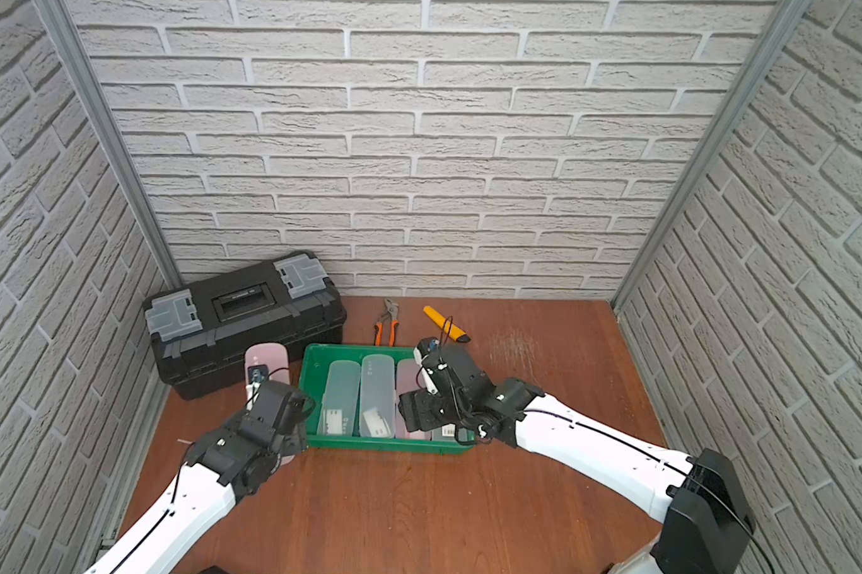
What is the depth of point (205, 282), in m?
1.020
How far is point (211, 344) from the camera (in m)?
0.927
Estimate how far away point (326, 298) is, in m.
1.002
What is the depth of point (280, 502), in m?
0.880
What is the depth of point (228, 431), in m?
0.565
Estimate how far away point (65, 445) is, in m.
0.805
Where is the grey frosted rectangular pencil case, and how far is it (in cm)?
(448, 431), 92.7 cm
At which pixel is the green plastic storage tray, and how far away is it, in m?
(314, 358), 1.069 m
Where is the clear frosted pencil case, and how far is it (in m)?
(337, 417), 0.985 m
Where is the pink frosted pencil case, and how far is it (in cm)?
(275, 356), 83.0 cm
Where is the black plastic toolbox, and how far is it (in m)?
(202, 333), 0.928 m
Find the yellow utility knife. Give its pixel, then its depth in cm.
(455, 332), 115.4 cm
